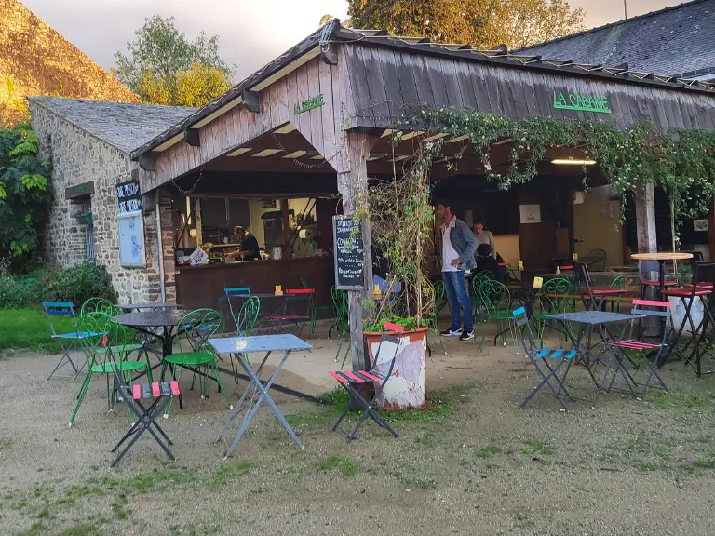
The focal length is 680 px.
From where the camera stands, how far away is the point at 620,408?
488cm

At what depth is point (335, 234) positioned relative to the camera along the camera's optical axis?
545 centimetres

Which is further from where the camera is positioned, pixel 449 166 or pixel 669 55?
pixel 669 55

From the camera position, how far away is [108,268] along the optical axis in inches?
427

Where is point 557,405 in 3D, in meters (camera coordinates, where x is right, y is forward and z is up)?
(1.50, 5.04, -1.03)

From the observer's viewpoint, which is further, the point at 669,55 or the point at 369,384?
the point at 669,55

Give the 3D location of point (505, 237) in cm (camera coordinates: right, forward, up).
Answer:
(294, 1332, 60)

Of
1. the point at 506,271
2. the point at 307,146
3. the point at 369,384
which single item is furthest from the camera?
the point at 506,271

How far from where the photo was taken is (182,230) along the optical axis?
421 inches

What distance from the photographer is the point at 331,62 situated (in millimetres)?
5188

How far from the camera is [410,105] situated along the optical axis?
5484 millimetres

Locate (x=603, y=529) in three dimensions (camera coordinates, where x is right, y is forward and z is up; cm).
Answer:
(109, 296, -116)

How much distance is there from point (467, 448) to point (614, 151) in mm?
4141

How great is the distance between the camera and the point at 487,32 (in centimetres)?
2270

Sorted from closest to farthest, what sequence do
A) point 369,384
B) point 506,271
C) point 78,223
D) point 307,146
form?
point 369,384
point 307,146
point 506,271
point 78,223

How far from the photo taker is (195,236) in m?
12.1

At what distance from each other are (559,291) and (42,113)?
37.0 ft

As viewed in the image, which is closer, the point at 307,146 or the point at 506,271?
the point at 307,146

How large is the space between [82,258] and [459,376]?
9.13 m

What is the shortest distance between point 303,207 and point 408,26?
12.2 m

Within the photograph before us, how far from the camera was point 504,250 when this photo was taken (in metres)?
13.4

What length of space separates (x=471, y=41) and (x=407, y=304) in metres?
19.0

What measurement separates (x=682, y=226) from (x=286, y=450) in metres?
10.8
